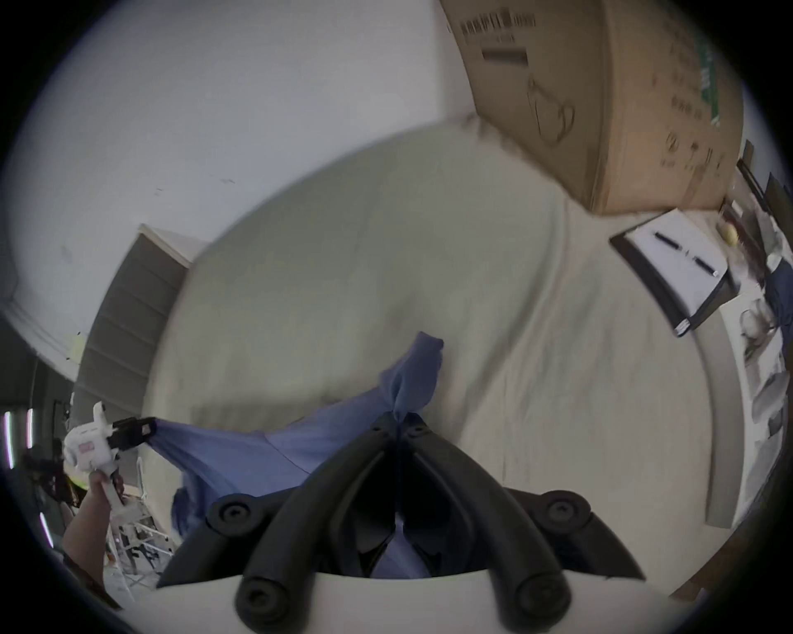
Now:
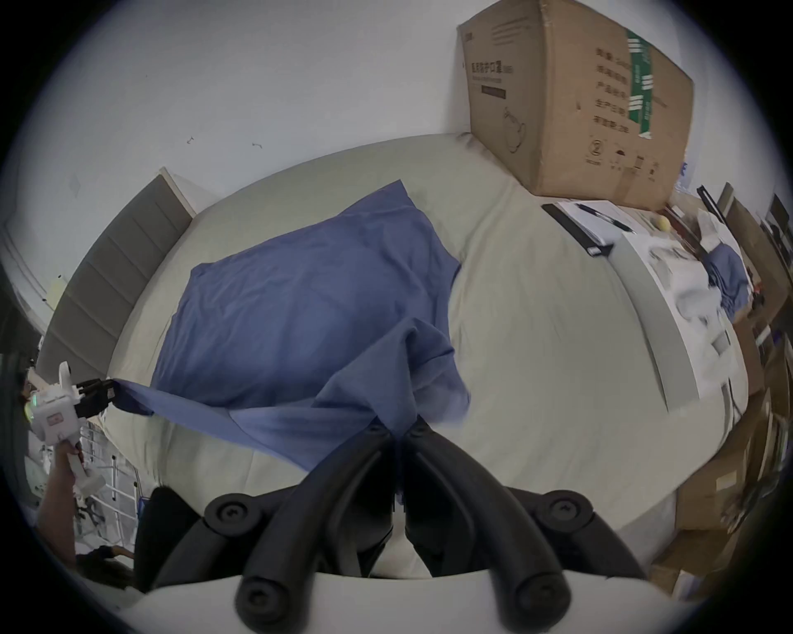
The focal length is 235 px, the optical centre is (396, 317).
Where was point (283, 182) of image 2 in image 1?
[265, 221]
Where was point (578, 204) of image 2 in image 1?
[653, 233]
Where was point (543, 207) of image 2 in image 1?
[613, 243]
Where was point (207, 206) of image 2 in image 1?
[198, 254]
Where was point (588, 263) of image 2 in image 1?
[676, 354]
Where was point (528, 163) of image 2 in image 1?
[584, 167]
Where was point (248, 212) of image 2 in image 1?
[230, 270]
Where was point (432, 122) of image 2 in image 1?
[427, 107]
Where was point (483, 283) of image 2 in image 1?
[537, 435]
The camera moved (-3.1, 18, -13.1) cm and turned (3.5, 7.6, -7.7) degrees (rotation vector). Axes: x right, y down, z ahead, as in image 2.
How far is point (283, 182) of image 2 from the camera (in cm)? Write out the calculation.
In image 1: (265, 221)
Lens distortion: too large to triangulate
Depth ≈ 72.1 cm
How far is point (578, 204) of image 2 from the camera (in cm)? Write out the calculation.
In image 1: (653, 233)
Lens distortion: too large to triangulate
Depth ≈ 37.3 cm
